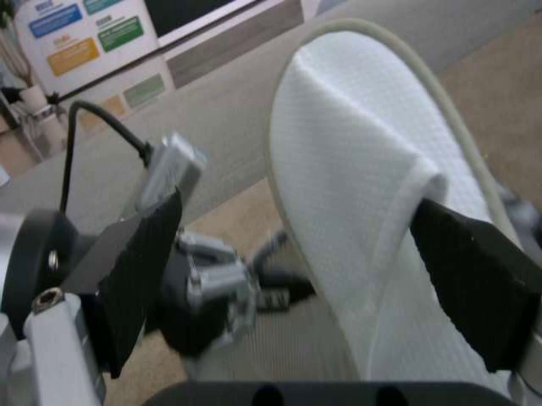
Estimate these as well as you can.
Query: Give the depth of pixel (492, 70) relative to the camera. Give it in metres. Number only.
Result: 0.97
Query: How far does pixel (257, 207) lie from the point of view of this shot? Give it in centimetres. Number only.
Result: 92
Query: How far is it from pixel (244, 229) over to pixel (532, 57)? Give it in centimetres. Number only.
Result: 108
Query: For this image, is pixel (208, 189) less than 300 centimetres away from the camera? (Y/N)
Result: Y
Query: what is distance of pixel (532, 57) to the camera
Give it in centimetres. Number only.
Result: 93
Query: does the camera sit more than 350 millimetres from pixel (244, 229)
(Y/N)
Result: Y
